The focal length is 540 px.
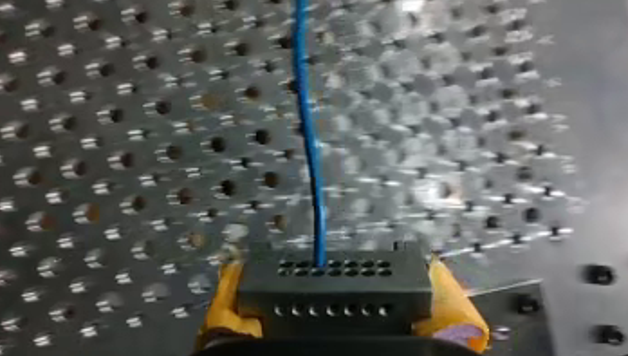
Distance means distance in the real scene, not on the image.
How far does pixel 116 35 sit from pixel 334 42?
0.312 feet

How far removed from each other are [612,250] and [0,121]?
0.941ft

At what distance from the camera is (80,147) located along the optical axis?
238 millimetres

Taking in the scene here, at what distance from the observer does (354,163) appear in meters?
0.251

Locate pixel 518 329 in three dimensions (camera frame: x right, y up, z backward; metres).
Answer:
(0.097, -0.072, -0.254)

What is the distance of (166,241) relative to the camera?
0.242 meters

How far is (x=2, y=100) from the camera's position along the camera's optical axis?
0.235m

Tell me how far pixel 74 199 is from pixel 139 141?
37mm

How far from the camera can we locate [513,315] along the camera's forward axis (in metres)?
0.254

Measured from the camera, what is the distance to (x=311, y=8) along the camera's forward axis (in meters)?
0.250

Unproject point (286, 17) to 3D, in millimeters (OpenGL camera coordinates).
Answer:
(-12, 72, -249)

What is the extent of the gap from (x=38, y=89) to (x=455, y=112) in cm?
18.5

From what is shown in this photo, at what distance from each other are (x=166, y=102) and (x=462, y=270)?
15.6 centimetres

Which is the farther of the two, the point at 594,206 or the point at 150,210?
the point at 594,206

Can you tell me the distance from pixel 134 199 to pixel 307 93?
0.296 feet

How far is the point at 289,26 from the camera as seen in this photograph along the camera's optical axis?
24.9cm

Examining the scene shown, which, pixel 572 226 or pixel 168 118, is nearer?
pixel 168 118

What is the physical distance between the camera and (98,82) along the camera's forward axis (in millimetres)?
239

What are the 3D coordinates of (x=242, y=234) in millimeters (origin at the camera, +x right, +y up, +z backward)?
(-32, -25, -245)

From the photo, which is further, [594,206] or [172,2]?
[594,206]

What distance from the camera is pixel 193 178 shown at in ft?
0.799
